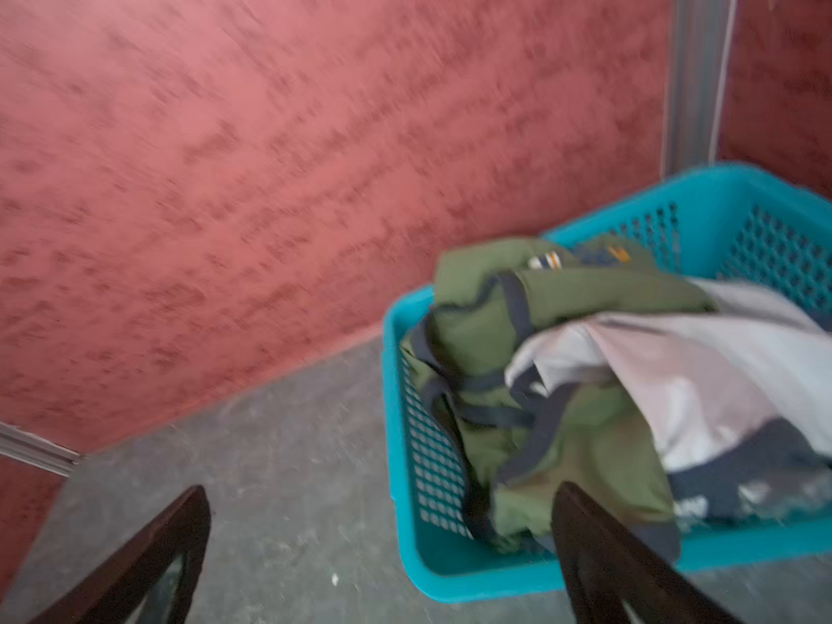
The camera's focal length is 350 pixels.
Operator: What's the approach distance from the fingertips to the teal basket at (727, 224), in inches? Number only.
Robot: 10.0
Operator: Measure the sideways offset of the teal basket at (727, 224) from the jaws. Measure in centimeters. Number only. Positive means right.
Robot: +32.9
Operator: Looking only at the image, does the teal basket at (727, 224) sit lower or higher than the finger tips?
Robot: higher
